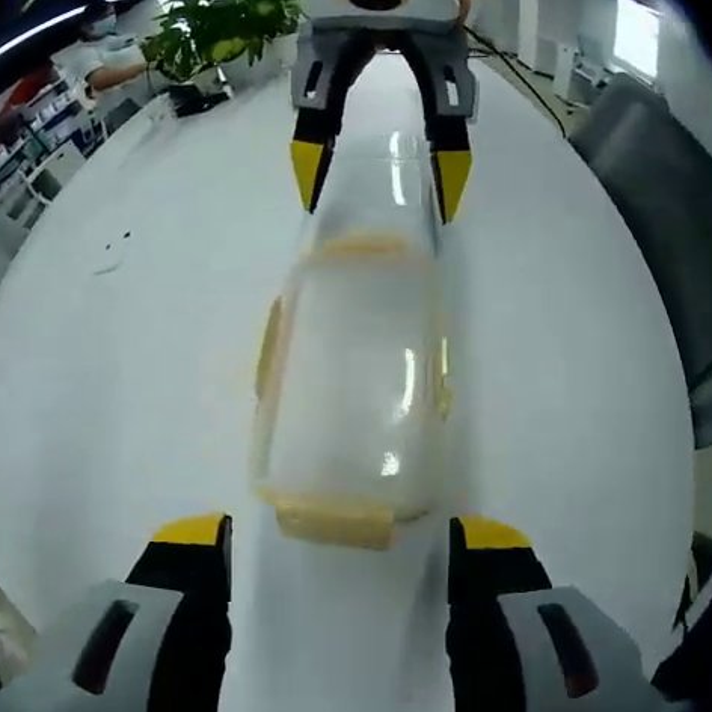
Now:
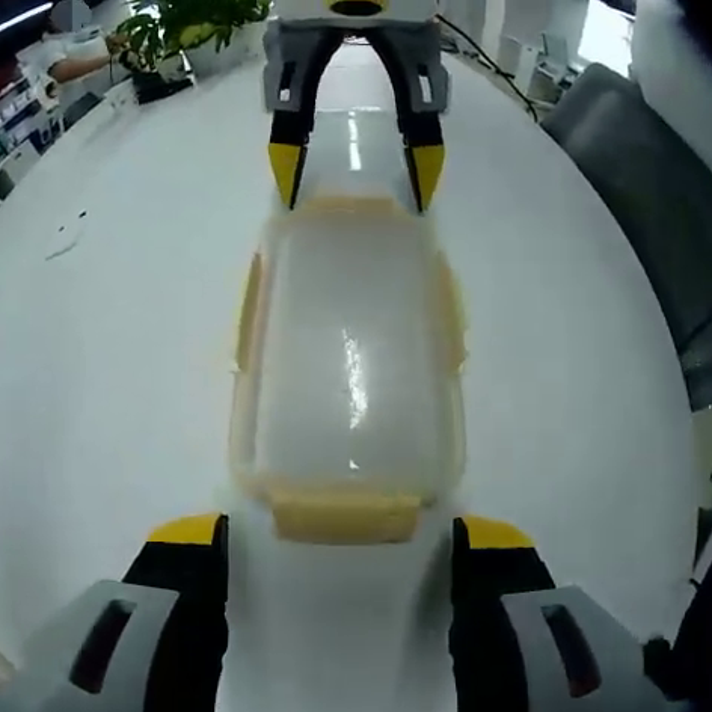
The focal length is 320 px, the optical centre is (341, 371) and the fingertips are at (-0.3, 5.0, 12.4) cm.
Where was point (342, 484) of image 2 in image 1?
[340, 497]
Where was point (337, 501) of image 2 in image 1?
[332, 511]
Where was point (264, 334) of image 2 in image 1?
[283, 365]
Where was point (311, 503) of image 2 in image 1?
[311, 511]
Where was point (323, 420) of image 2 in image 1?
[330, 440]
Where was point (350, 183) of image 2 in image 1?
[372, 220]
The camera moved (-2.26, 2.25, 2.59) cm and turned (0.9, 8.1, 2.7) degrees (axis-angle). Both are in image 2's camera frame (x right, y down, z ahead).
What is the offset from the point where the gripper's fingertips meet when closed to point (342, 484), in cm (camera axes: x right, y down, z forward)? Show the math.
Match in image 1: (340, 497)
Lens distortion: small
With the camera's turn undone = (340, 497) rotated by (-0.9, -8.1, -2.7) degrees = (300, 505)
Parallax in x = 300 − 342 = -42 px
Pixels from centre = 300 − 341 = -41 px
Depth = (focal length × move right − pixels from centre × move ahead) / parallax = (320 × (-2.26) − (-41) × 2.59) / (-42) = (-723.2 − (-106.19)) / (-42) = -617.01 / (-42) = 14.7 cm
Right of the camera ≈ 0.0 cm
Down from the camera ≈ 5.4 cm
Offset = (right, down, depth) − fingertips = (0.0, 5.4, 14.7) − (-0.3, 5.0, 12.4) = (0.3, 0.4, 2.3) cm
Would the fingertips close on that exact spot? no
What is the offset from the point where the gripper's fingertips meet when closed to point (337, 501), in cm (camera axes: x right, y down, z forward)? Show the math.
Match in image 1: (332, 511)
Lens distortion: small
With the camera's turn undone = (332, 511) rotated by (-0.9, -8.1, -2.7) degrees = (293, 520)
Parallax in x = 293 − 337 = -44 px
Pixels from centre = 293 − 341 = -48 px
Depth = (focal length × move right − pixels from centre × move ahead) / parallax = (320 × (-2.26) − (-48) × 2.59) / (-44) = (-723.2 − (-124.32)) / (-44) = -598.88 / (-44) = 13.6 cm
Right of the camera ≈ -0.2 cm
Down from the camera ≈ 5.9 cm
Offset = (right, down, depth) − fingertips = (-0.2, 5.9, 13.6) − (-0.3, 5.0, 12.4) = (0.1, 0.9, 1.2) cm
Would the fingertips close on that exact spot? maybe
